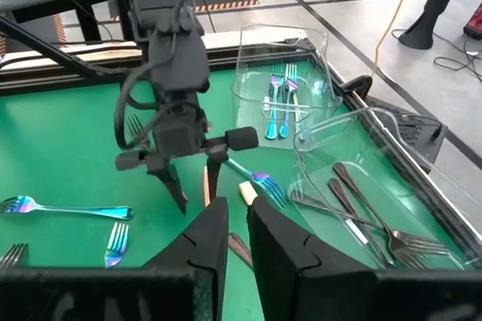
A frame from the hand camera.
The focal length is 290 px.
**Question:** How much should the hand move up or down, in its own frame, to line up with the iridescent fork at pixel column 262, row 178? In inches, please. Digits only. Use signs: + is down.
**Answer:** +5.1

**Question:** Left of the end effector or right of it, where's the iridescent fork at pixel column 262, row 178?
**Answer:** right

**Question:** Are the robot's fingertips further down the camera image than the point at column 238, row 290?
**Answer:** no

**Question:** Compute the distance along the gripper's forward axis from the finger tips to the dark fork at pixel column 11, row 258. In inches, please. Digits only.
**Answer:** 8.3

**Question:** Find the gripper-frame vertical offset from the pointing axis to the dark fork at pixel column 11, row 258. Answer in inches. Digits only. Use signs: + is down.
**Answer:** +7.7

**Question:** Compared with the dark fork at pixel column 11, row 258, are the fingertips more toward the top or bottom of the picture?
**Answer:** top

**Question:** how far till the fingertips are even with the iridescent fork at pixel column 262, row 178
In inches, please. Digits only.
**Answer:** 12.7

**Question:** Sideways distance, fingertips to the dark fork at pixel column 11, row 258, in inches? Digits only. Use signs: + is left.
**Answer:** +10.6

